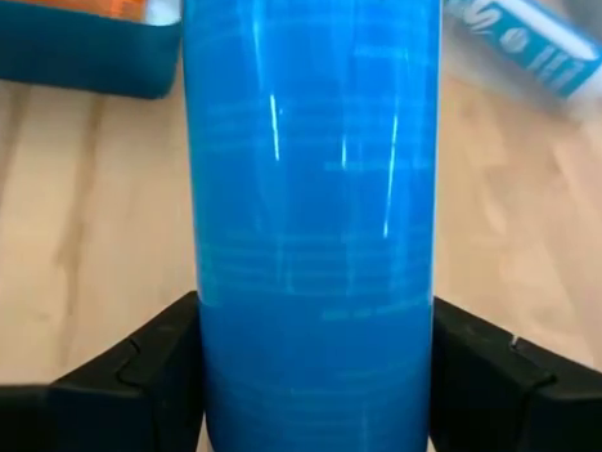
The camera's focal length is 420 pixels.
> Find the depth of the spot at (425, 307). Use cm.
about 7.9 cm
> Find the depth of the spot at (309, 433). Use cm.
about 7.2 cm
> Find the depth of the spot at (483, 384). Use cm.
about 7.0 cm
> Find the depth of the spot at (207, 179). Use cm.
about 7.3 cm
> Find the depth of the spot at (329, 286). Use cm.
about 6.9 cm
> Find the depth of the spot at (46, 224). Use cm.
about 23.1 cm
